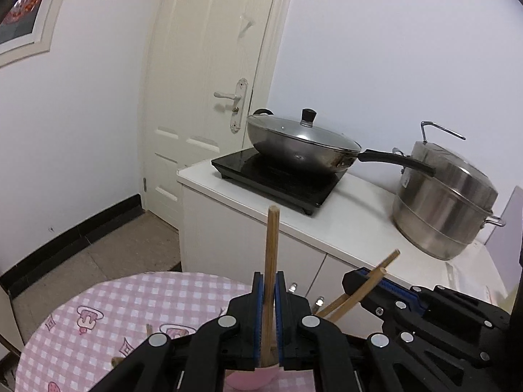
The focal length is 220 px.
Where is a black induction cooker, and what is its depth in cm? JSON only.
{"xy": [277, 180], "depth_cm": 49.4}
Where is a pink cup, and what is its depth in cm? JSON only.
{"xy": [251, 378], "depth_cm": 18.3}
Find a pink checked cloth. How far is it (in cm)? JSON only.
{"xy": [122, 309], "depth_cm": 27.0}
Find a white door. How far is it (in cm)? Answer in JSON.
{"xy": [209, 108], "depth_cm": 95.7}
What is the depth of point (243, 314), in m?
0.086
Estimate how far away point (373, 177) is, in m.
0.771
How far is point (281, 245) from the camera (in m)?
0.454
